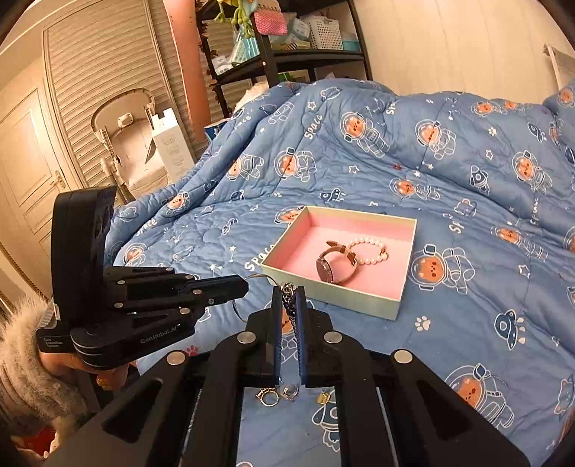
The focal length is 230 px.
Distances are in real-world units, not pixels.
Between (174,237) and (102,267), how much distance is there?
0.422 metres

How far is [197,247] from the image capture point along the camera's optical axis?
1.553 feet

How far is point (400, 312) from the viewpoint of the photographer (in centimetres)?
25.6

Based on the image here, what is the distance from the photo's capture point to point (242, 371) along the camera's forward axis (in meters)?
0.063

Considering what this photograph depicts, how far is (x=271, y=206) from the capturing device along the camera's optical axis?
535 millimetres

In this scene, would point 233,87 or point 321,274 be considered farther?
point 233,87

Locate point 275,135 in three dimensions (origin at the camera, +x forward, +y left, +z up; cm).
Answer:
(54.3, 3.1, 24.9)

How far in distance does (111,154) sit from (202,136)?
79.1cm

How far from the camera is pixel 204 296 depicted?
16.0 cm

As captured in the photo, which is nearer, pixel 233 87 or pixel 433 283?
pixel 433 283

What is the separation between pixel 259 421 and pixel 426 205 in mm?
475

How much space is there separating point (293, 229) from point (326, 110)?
1.121ft

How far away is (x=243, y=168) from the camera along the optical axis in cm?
57.7

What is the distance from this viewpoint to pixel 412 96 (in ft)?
1.556

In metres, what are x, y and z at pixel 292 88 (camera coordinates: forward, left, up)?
(0.764, -0.020, 0.564)

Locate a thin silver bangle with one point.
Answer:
(250,282)

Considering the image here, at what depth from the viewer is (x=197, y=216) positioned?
0.582m

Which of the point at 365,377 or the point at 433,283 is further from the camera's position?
the point at 433,283
